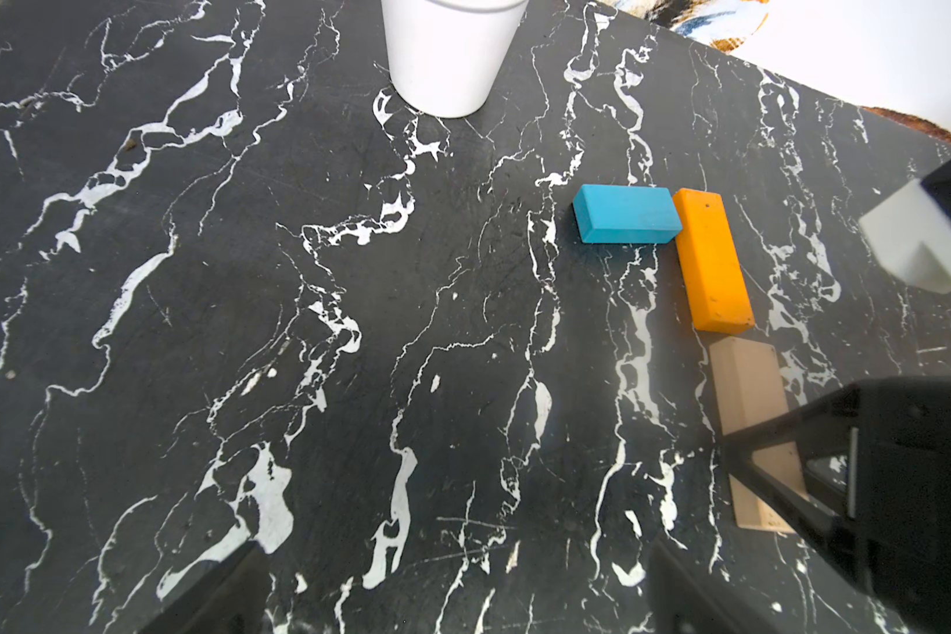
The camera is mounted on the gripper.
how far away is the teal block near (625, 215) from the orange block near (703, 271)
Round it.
0.05 m
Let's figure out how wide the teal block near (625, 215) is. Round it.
0.03 m
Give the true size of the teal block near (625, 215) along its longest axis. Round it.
0.06 m
